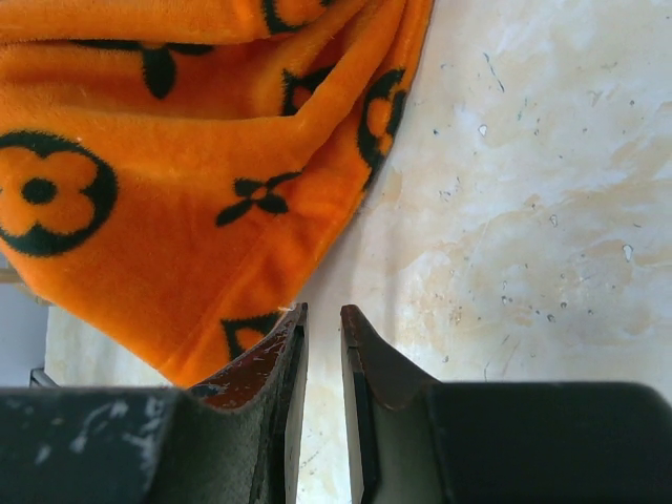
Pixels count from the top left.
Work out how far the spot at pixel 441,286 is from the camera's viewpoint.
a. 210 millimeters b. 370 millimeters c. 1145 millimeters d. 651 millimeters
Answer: a
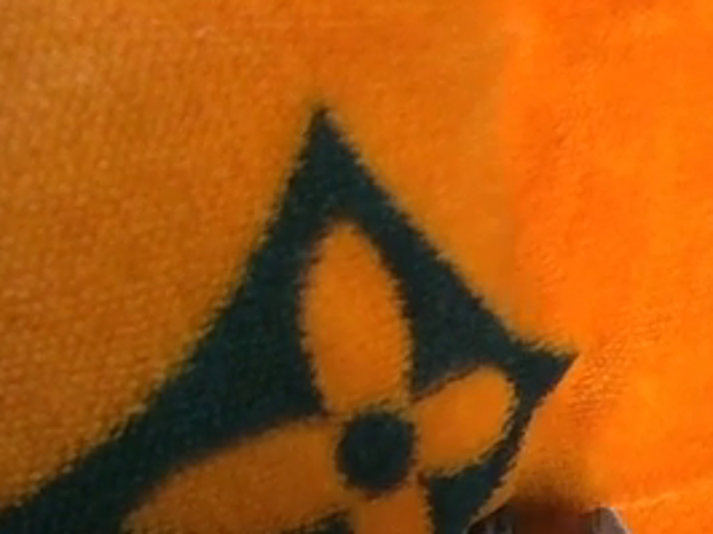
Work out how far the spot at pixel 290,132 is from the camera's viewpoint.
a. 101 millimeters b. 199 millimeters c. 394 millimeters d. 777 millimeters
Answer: a
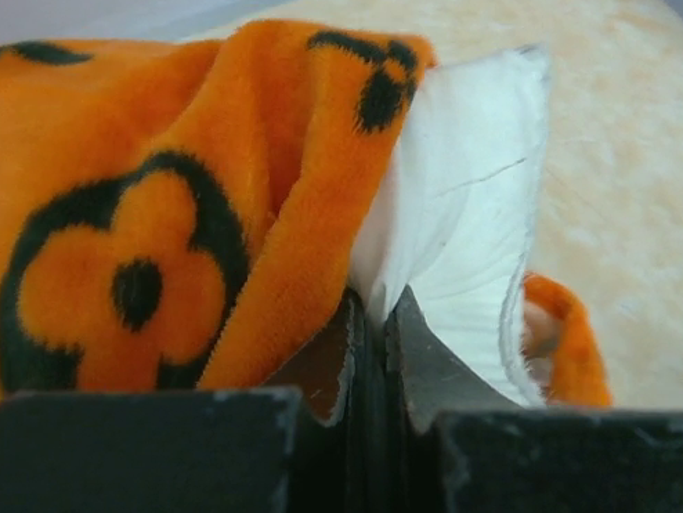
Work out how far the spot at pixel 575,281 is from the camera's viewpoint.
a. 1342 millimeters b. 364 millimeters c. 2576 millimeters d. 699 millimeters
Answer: b
